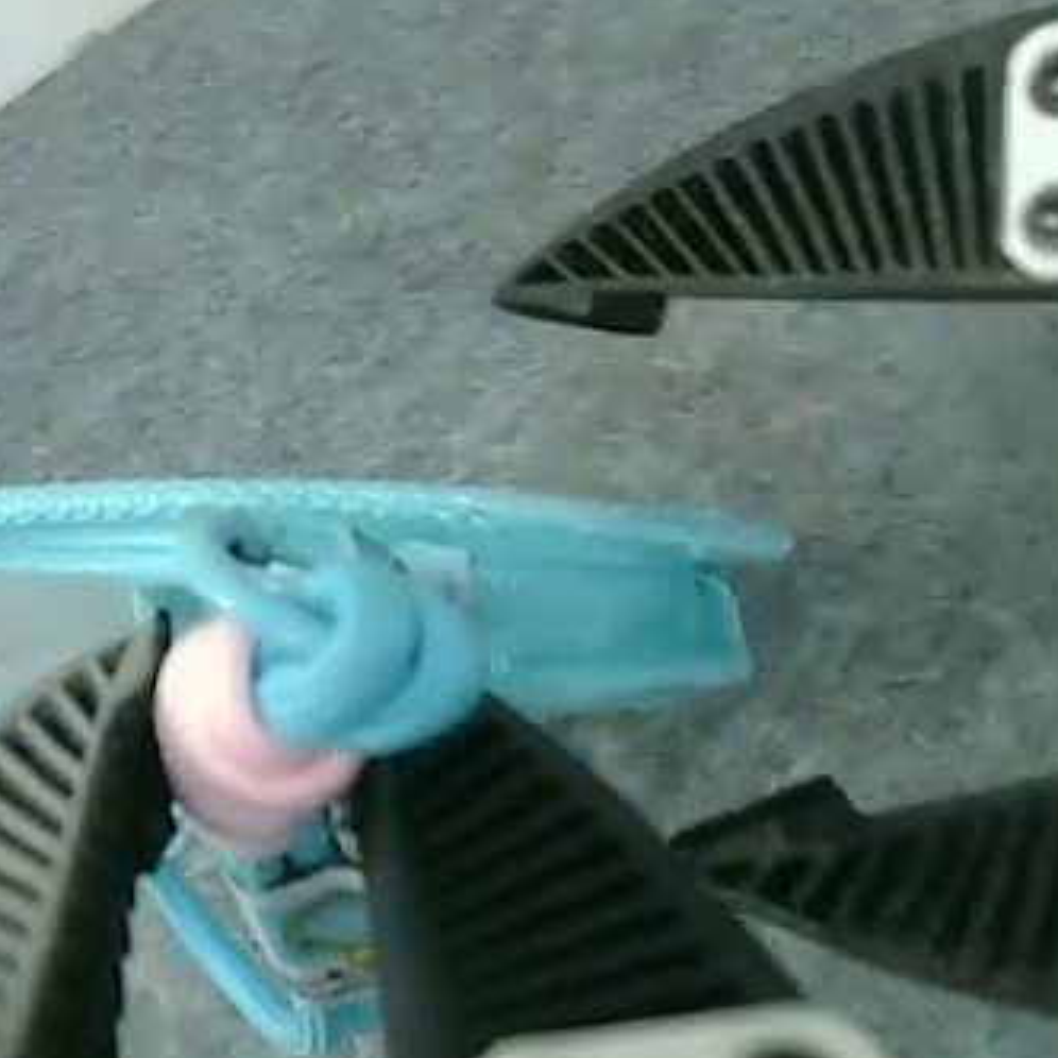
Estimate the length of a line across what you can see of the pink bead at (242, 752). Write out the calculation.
Real size ≈ 1.6 cm
Edge pixels: (162, 662), (300, 817)
Apparent size = √((300 - 162)² + (817 - 662)²) = 208 px
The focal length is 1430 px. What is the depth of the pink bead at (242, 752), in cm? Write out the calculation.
Distance from the camera = focal length × real size / apparent size = 1430 × 1.6 / 208 = 11.0 cm
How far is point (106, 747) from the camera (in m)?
0.11
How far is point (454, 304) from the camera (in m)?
0.36
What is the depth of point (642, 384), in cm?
33.2
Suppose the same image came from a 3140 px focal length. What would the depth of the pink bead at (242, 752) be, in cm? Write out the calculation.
Distance from the camera = focal length × real size / apparent size = 3140 × 1.6 / 208 = 24.2 cm
